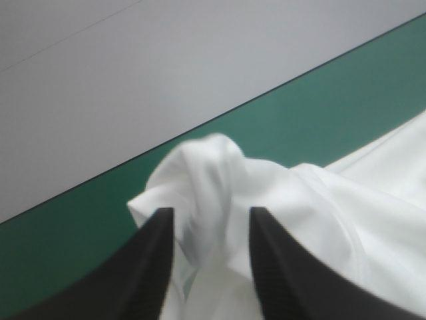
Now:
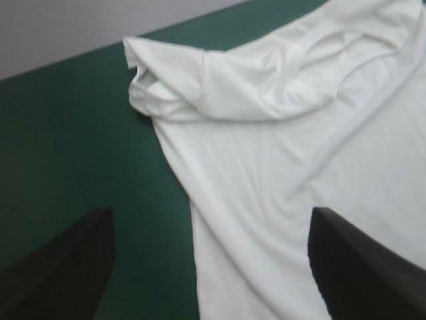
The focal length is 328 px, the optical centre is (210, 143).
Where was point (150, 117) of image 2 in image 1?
out of view
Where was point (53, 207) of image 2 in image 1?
out of view
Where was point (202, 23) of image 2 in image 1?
[265, 106]
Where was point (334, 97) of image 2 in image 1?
out of view
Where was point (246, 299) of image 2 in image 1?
out of view
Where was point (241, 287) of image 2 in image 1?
out of view
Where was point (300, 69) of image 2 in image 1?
out of view
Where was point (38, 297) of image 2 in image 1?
on the gripper
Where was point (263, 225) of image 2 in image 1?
out of view
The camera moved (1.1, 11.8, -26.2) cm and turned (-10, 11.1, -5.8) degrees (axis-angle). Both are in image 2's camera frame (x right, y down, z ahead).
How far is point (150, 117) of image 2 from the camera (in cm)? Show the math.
Same point in image 1: out of view, so can't triangulate
Depth by eye ≈ 48.9 cm
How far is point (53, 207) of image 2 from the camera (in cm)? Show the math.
Same point in image 1: out of view, so can't triangulate
Depth by eye ≈ 44.1 cm
